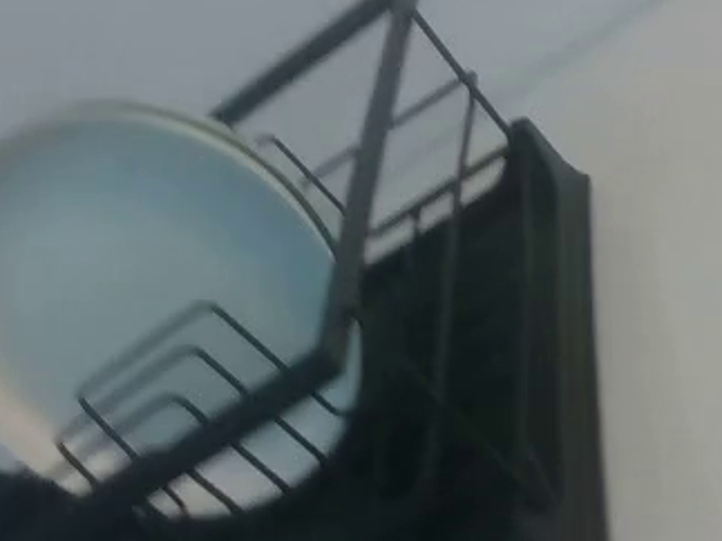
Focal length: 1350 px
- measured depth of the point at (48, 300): 0.58 meters
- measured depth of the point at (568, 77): 0.75 meters
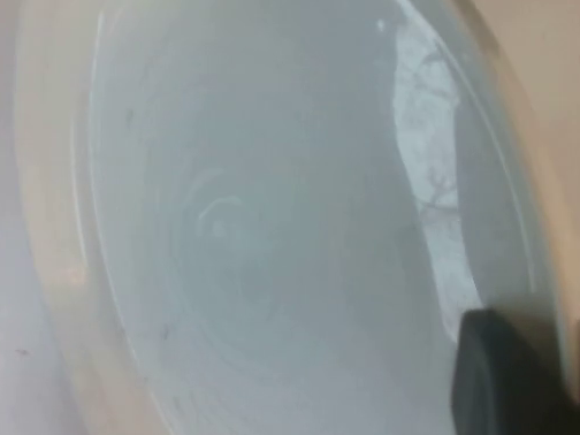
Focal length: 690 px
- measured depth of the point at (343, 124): 0.18 meters
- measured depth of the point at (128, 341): 0.24 meters
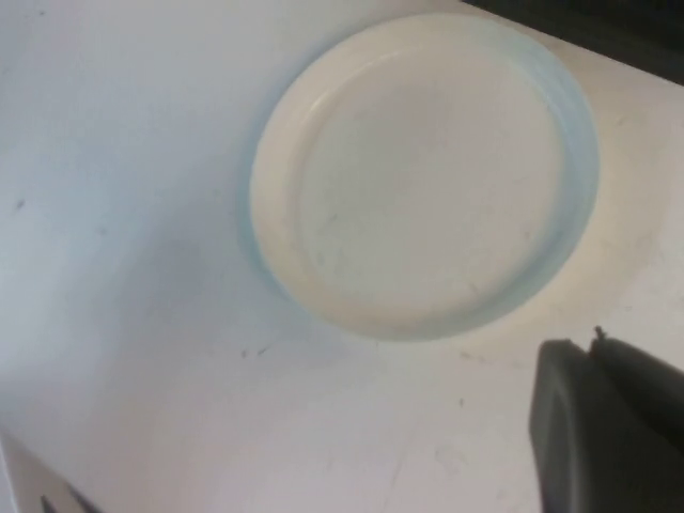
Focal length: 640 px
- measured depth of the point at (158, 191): 0.43 meters
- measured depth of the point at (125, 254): 0.43 meters
